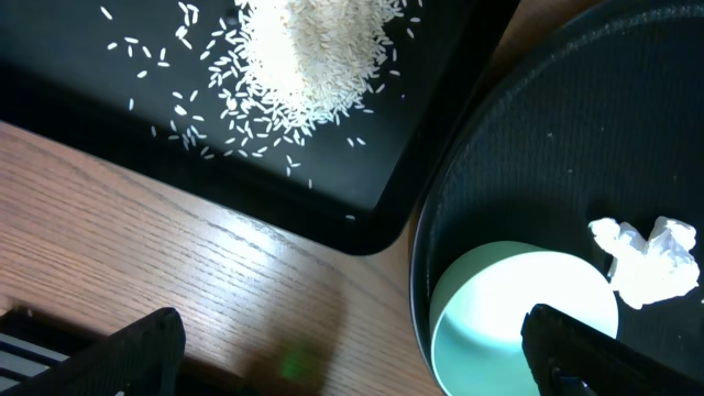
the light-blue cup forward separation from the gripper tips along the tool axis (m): 0.133
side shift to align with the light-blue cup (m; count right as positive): 0.111
